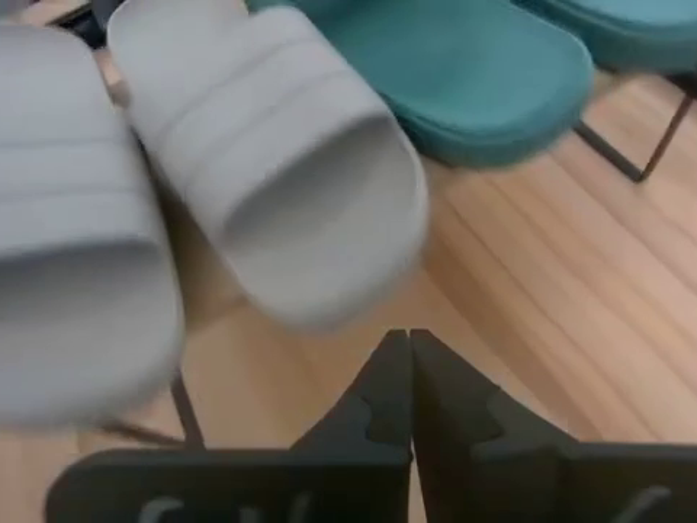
Q1. From this vantage point, how far off is the point at (151, 230)?
a) 19 cm
b) 163 cm
c) 80 cm
d) 39 cm
A1. a

Q2. How far back from the lens is the point at (90, 166)?
a) 19 cm
b) 4 cm
c) 42 cm
d) 9 cm
A2. a

Q3. depth of the point at (280, 439)
a) 66 cm
b) 132 cm
c) 33 cm
A3. c

Q4. Measured from the camera, is the point at (365, 164) farther than the point at (629, 301)?
a) No
b) Yes
A4. a

Q5. Where along the depth axis is the point at (180, 339), counting from the camera?
a) 5 cm
b) 10 cm
c) 2 cm
d) 19 cm
A5. d

Q6. What's the camera depth reading for the point at (80, 262)?
a) 19 cm
b) 10 cm
A6. a

Q7. Could you work out the distance between the point at (151, 230) and the point at (80, 262) (cm)? A rough figure will do.
A7. 3 cm.

